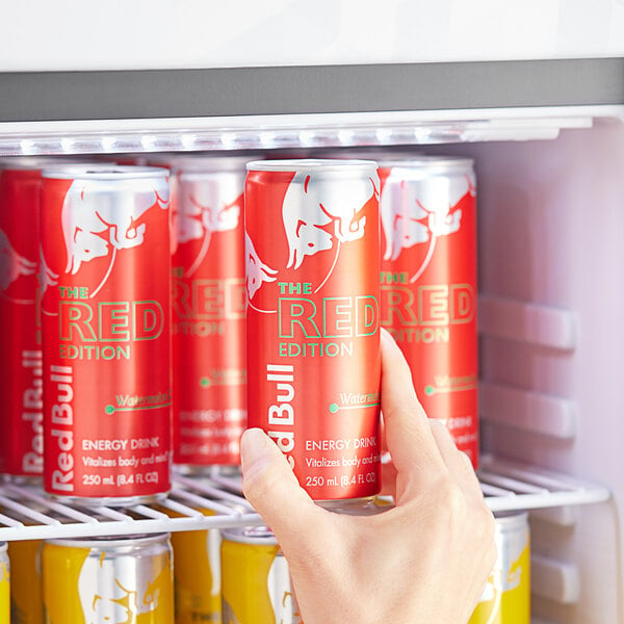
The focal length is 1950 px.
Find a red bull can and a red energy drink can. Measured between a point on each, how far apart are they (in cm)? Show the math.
Red bull can: at (107, 334), depth ≈ 79.2 cm
Red energy drink can: at (314, 319), depth ≈ 74.8 cm
Gap in the image plane ≈ 8.4 cm
Depth gap = 79.2 − 74.8 = 4.4 cm
Distance = √(gap in the image plane² + depth gap²) = √(8.4² + 4.4²) = 9.5 cm
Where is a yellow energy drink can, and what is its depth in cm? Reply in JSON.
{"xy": [197, 574], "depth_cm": 84.8}
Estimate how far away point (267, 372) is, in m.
0.756
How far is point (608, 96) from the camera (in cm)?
79.2
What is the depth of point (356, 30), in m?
0.753
